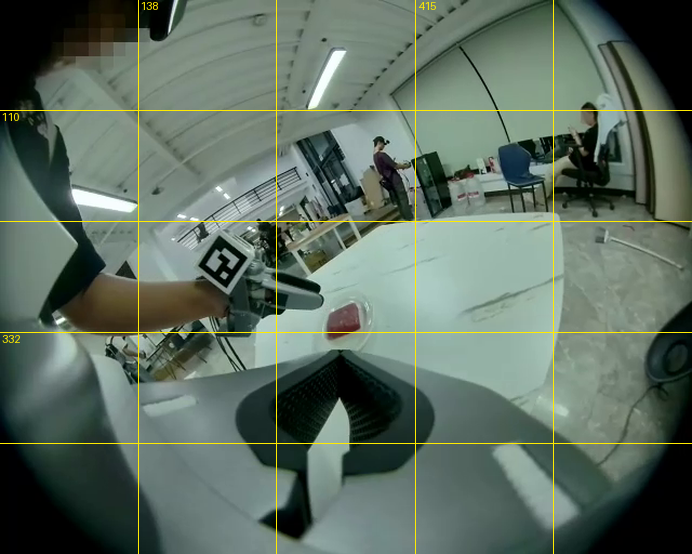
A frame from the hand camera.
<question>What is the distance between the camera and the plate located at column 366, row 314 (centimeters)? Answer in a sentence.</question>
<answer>The distance from the camera to the plate located at column 366, row 314 comes out to 30.1 cm.</answer>
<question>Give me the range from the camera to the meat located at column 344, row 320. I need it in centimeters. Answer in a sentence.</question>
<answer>The camera sees the meat located at column 344, row 320 at a depth of 30.1 cm.</answer>
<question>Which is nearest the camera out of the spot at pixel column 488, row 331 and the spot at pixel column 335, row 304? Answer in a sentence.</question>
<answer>In the comparison between the spot at pixel column 488, row 331 and the spot at pixel column 335, row 304, the closer to the camera is the spot at pixel column 488, row 331.</answer>
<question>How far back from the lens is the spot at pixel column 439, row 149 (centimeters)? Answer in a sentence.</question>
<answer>From the lens, the spot at pixel column 439, row 149 is about 253.9 cm away.</answer>
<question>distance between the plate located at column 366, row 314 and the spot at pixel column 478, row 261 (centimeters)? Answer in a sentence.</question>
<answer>The real-world distance between the plate located at column 366, row 314 and the spot at pixel column 478, row 261 is approximately 24.1 cm.</answer>
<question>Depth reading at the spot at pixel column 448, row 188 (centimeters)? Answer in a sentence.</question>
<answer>The spot at pixel column 448, row 188 lies at roughly 261.1 cm from the camera.</answer>
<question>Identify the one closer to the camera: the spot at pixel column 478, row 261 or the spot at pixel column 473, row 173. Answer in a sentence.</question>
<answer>In the depth comparison of the spot at pixel column 478, row 261 and the spot at pixel column 473, row 173, the closer one is the spot at pixel column 478, row 261.</answer>
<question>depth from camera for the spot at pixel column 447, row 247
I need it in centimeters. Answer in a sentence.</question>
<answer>From the look of it, the spot at pixel column 447, row 247 is 35.8 cm from the camera.</answer>
